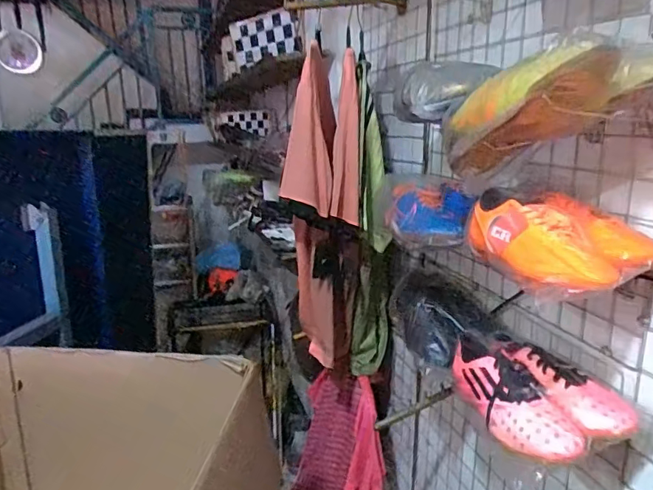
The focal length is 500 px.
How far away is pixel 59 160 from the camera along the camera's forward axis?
1.272m

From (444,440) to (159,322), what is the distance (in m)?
1.581

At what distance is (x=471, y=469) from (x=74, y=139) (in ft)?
4.043

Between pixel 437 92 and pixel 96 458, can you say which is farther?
pixel 96 458

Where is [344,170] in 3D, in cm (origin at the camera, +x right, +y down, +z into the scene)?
(4.0, -15.5, 105.4)

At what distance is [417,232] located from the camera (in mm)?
863

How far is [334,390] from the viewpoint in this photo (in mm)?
1501

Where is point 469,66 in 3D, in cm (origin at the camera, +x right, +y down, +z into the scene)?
(26.5, -33.0, 91.6)

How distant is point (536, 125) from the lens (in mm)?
591

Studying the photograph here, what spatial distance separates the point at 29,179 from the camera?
46.39 inches

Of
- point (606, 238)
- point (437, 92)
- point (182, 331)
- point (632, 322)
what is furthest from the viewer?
point (182, 331)

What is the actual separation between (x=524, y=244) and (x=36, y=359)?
91.1cm

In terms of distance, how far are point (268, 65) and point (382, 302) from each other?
1.119 metres

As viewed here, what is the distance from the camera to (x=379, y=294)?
1278 mm

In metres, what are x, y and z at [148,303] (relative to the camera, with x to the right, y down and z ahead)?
(-0.784, 0.260, 2.284)

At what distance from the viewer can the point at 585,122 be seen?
0.586m

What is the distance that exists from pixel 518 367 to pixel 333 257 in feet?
1.631

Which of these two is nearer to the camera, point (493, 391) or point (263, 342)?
point (493, 391)

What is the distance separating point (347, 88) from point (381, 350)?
674 millimetres

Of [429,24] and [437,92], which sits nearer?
[437,92]

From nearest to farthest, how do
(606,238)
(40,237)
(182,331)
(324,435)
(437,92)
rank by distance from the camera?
(606,238)
(437,92)
(40,237)
(324,435)
(182,331)

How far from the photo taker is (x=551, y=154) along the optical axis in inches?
30.61

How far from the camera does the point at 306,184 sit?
3.338ft
